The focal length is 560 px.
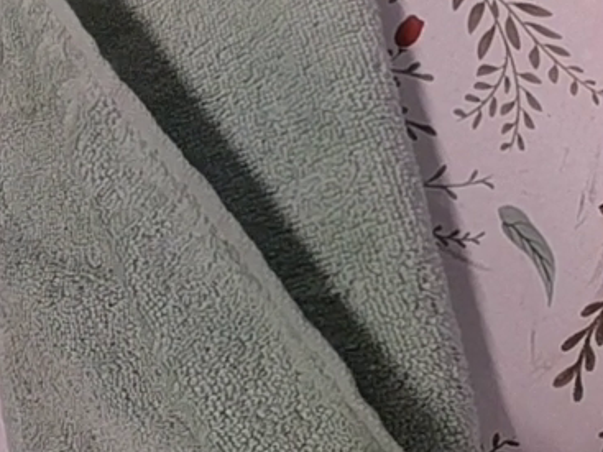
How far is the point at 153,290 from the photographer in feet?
0.457

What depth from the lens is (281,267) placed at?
130 mm

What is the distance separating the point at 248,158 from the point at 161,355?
0.178ft

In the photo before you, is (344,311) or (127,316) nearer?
(344,311)

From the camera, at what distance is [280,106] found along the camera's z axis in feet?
0.449

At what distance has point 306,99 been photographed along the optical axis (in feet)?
0.441

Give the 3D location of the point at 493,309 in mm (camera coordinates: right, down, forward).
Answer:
(44, 19, 123)

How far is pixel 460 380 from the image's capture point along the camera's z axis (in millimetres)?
113

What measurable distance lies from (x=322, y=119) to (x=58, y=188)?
0.270 feet

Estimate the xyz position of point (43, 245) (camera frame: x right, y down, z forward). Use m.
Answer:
(-0.077, 0.005, 0.155)

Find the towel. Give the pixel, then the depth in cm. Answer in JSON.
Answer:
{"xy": [194, 341], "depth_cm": 13.4}

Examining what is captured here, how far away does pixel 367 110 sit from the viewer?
0.129 meters

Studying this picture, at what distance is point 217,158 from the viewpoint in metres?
0.140

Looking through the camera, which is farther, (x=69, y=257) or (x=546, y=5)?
(x=69, y=257)

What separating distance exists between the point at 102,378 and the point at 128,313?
0.020 metres

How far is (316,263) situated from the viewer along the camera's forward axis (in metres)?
0.127

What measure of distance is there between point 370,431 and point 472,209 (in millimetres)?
56
